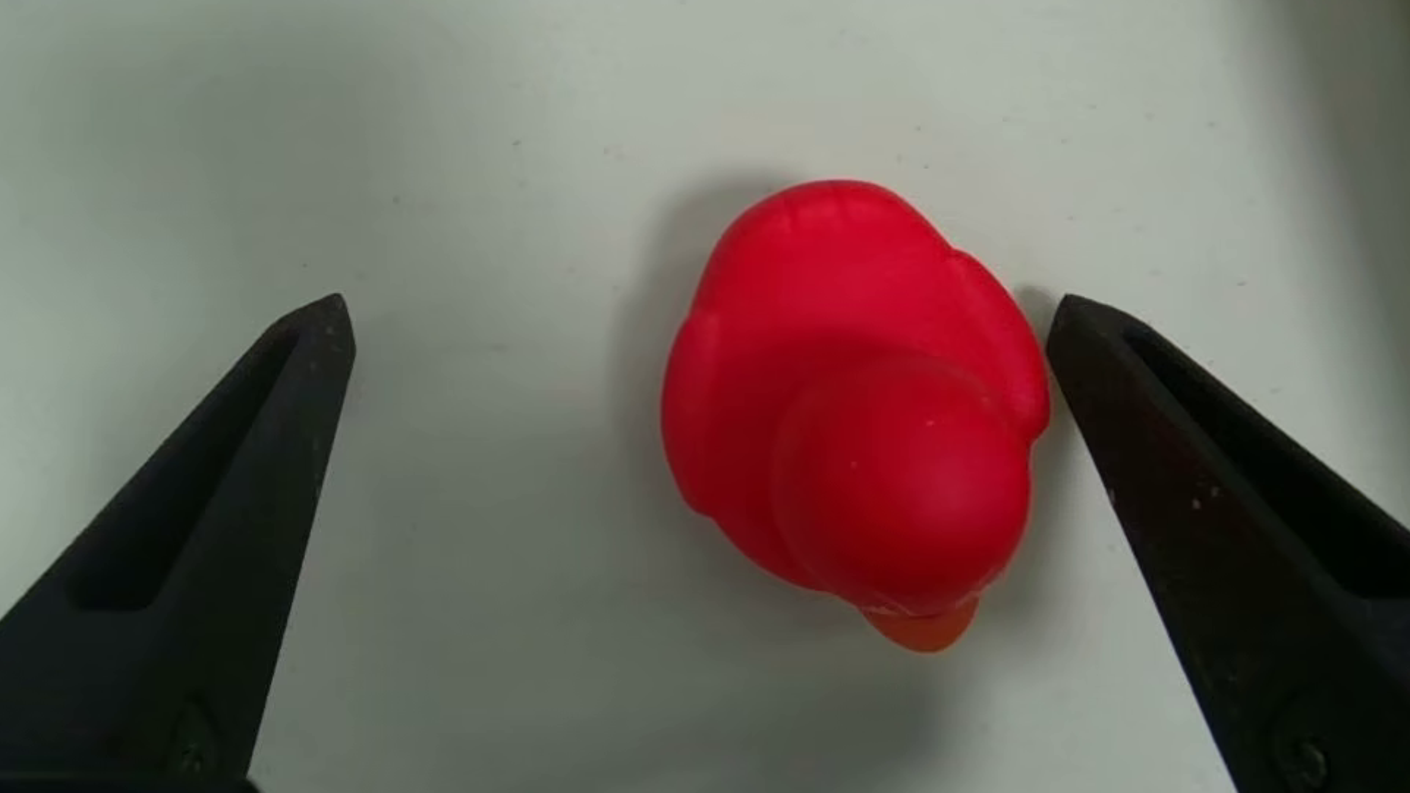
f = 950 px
**Question:** How far should the jaws open to grab the red duck toy at (855,403) in centimeters? No need to be exact.
**Answer:** 4

